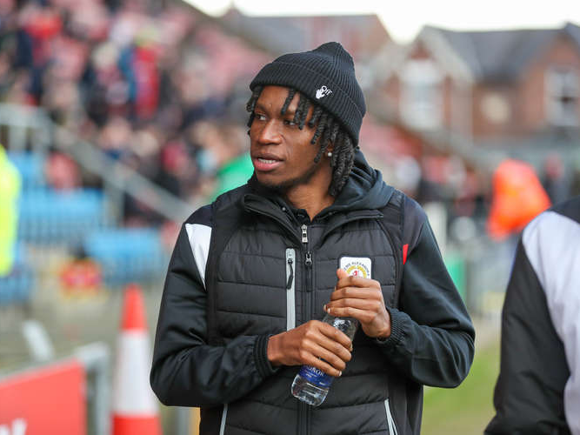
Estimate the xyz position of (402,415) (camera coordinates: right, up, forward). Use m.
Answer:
(0.28, -0.49, 4.64)

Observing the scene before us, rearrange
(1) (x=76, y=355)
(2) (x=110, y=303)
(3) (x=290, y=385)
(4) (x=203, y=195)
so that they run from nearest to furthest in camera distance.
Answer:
(3) (x=290, y=385) < (1) (x=76, y=355) < (2) (x=110, y=303) < (4) (x=203, y=195)

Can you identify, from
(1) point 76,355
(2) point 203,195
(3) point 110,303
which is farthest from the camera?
(2) point 203,195

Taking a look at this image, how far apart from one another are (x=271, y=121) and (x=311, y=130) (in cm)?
10

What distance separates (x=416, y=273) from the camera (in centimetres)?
464

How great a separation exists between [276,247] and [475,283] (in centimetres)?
1863

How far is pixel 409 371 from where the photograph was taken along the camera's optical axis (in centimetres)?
446

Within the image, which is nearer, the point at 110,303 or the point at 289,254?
the point at 289,254

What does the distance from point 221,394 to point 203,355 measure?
12 cm

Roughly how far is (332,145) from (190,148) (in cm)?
2497

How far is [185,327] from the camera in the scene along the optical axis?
455 centimetres

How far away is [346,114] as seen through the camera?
15.1ft

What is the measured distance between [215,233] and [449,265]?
16.2 meters

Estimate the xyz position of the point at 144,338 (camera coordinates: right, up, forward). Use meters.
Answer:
(-0.71, -0.59, 9.16)

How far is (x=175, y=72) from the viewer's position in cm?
3334

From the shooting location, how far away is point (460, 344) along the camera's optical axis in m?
4.64

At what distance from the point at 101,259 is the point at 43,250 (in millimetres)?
870

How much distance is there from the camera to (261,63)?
41.3 meters

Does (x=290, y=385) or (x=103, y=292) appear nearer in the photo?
(x=290, y=385)

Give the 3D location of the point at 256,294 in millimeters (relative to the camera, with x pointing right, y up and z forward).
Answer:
(-79, -185, 4496)

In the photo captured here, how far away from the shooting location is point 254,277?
14.8 feet

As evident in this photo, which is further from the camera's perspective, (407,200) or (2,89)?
(2,89)

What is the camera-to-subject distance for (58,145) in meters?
24.0
